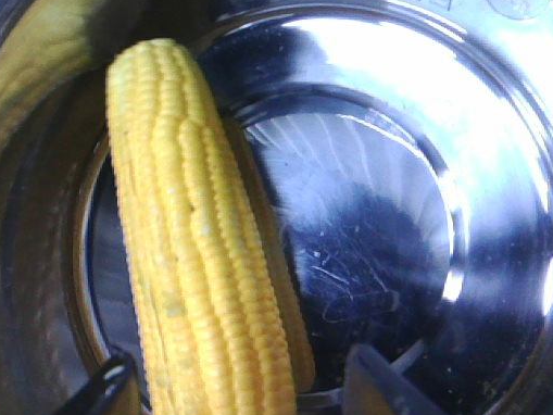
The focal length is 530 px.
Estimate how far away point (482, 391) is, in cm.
18.8
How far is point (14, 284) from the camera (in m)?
0.20
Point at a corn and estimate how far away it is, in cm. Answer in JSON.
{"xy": [214, 343], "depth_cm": 16.6}
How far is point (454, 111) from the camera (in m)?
0.20
